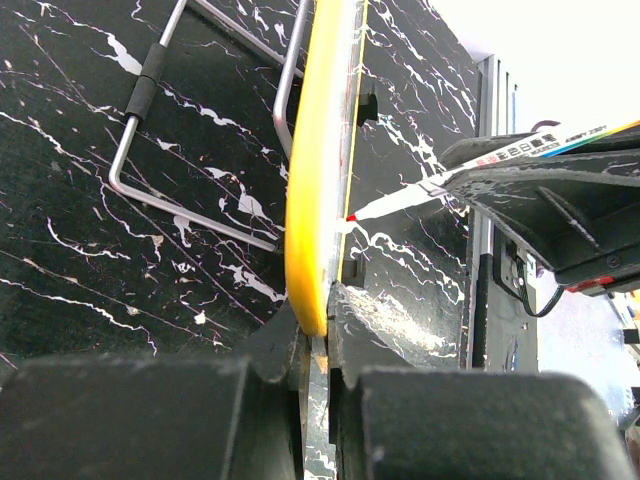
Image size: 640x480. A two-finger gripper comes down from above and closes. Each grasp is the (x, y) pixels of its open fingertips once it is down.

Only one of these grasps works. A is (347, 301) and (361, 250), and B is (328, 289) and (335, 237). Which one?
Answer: A

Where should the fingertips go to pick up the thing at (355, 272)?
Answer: [[349, 300], [353, 246]]

